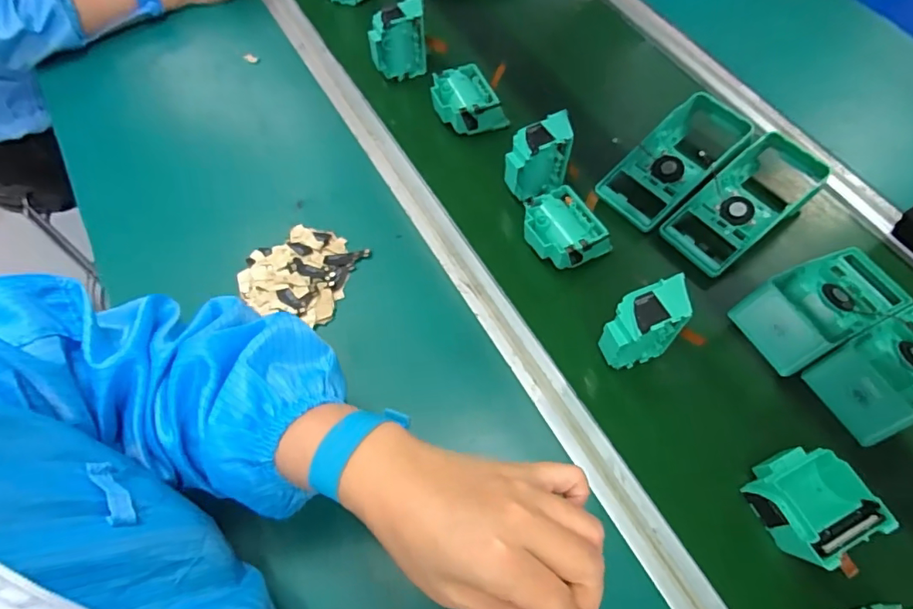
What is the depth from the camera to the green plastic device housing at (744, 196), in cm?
53.9
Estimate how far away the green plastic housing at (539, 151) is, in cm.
53.6
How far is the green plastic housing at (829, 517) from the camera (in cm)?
40.6
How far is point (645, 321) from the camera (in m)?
0.428
